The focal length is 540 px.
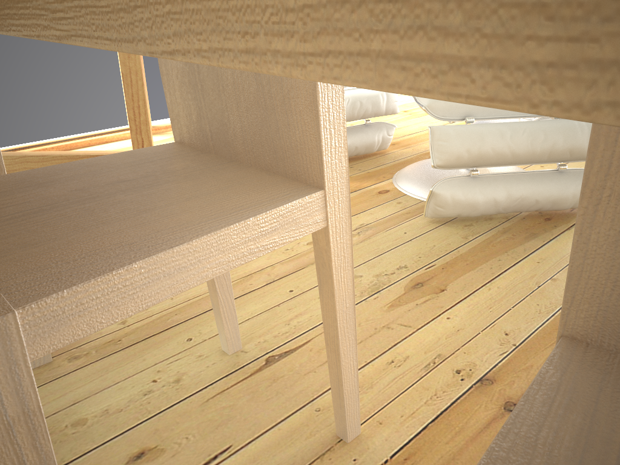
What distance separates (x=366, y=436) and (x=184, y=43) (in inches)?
30.4

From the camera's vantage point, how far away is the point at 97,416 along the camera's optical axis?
3.00ft

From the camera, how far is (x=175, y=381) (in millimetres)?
995

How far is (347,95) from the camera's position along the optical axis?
83.9 inches

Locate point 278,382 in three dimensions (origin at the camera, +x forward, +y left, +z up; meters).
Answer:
(0.99, 0.06, -0.30)

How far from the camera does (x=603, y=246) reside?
0.32 metres

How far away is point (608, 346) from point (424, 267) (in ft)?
3.43

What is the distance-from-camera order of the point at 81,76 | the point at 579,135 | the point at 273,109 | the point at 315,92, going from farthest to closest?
the point at 81,76, the point at 579,135, the point at 273,109, the point at 315,92

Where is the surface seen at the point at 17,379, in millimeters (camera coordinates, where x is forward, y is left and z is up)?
(420, 229, -128)

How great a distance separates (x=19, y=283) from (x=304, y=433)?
57cm

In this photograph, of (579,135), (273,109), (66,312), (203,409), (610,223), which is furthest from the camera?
(579,135)

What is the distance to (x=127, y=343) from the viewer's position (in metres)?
1.11

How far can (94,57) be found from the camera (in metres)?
2.01

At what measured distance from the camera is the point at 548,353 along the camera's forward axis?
105 centimetres

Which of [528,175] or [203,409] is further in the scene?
[528,175]

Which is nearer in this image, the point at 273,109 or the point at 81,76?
the point at 273,109

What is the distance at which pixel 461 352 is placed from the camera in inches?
41.6

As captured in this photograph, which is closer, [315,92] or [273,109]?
[315,92]

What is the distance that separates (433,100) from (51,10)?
1.37 metres

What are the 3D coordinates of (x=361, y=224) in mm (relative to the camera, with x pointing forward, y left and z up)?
(1659, -160, -25)

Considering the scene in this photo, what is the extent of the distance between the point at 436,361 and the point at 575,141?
0.90 m

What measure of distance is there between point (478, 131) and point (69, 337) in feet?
4.36

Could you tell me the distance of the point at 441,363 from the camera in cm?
103
